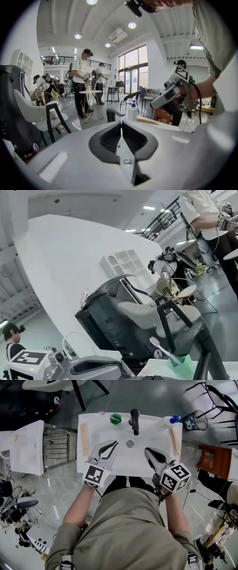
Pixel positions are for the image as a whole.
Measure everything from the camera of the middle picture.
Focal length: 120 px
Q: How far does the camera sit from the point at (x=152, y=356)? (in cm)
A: 115.8 cm
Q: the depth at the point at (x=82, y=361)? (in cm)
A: 22.4 cm
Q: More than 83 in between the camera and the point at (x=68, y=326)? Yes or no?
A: no
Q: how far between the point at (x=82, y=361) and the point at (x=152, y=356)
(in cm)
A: 120.1 cm
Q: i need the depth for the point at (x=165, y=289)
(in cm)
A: 171.3 cm
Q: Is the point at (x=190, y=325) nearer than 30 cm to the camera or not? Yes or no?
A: no
